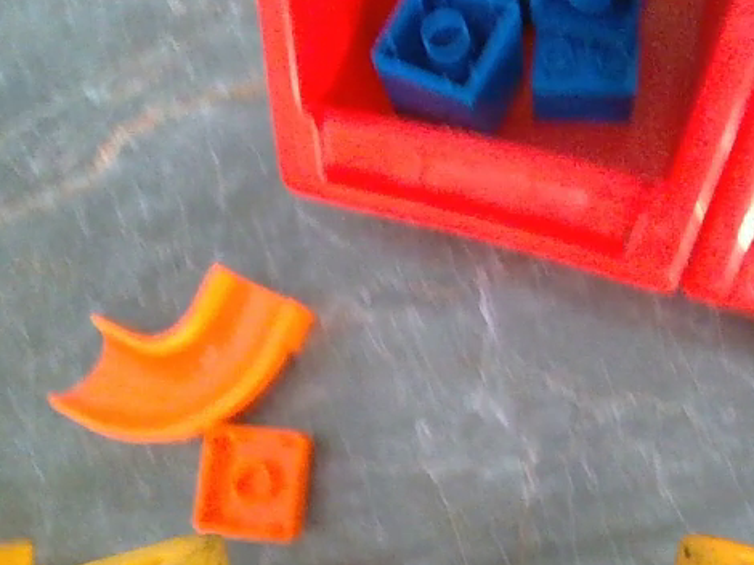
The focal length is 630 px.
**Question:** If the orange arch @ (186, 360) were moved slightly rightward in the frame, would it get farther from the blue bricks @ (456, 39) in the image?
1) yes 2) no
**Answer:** 2

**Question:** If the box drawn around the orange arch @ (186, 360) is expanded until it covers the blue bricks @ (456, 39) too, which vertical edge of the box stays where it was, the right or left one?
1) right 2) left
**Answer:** 2

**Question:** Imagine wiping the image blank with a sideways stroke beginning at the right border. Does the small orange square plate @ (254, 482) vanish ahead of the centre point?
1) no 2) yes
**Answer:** 1

